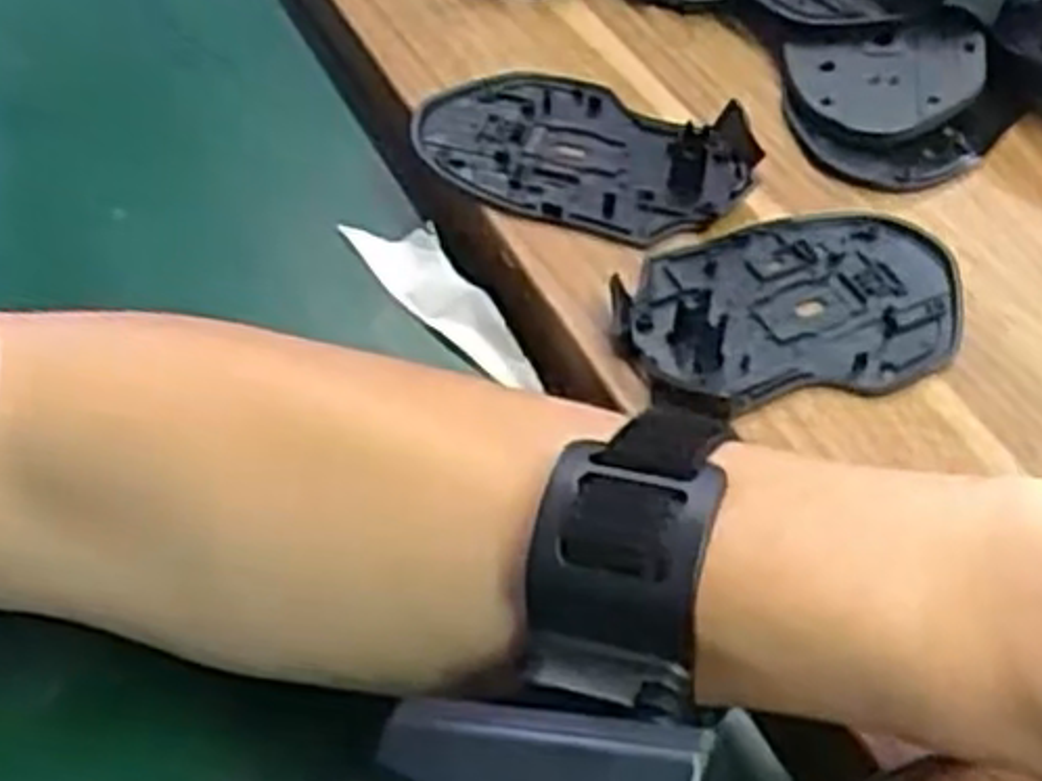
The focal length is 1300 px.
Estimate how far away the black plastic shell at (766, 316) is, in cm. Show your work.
Edge pixels: (616, 339), (960, 286)
Actual size ≈ 10.8 cm
Apparent size = √((960 − 616)² + (339 − 286)²) = 348 px
Depth = focal length × actual size / apparent size = 1300 × 10.8 / 348 = 40.3 cm
